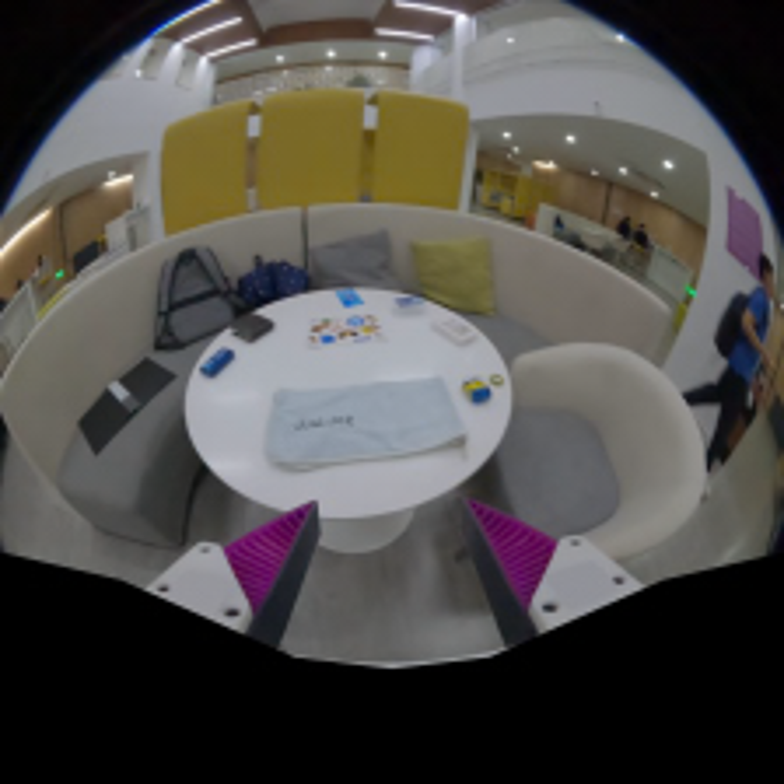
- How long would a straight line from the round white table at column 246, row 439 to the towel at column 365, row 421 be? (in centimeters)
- 23.9 cm
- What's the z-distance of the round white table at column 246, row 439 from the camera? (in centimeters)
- 54.5 cm
